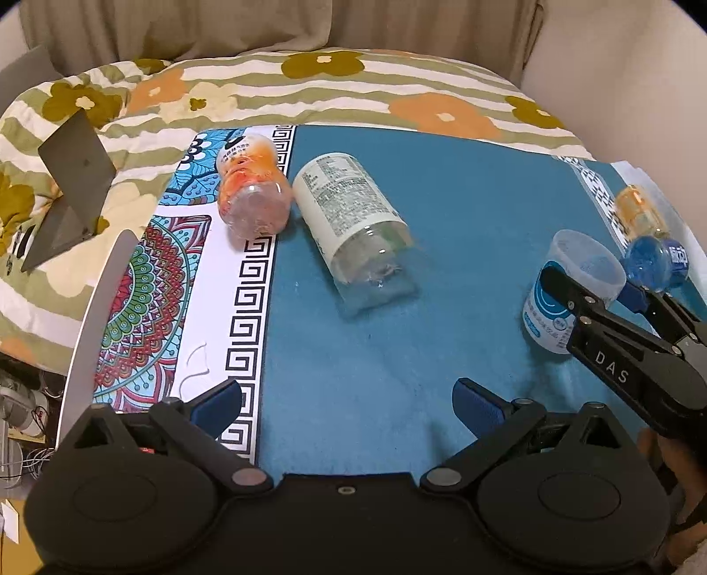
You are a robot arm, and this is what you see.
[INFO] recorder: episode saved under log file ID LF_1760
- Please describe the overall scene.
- Several plastic bottles and containers rest on a blue surface with a decorative patterned border, with black gripper parts in the foreground. Another black gripper arm reaches in from the right near a translucent container. Behind the surface is a bed covered with striped, floral bedding.
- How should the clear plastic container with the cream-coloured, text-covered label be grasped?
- Gently, around its labelled middle.
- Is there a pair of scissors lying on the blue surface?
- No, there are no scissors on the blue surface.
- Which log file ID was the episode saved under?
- The episode was saved under log file ID LF_1760.
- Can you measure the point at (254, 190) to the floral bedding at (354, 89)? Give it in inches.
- My estimate is 29.1 inches.
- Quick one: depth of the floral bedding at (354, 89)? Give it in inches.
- About 29.6 inches from the camera.
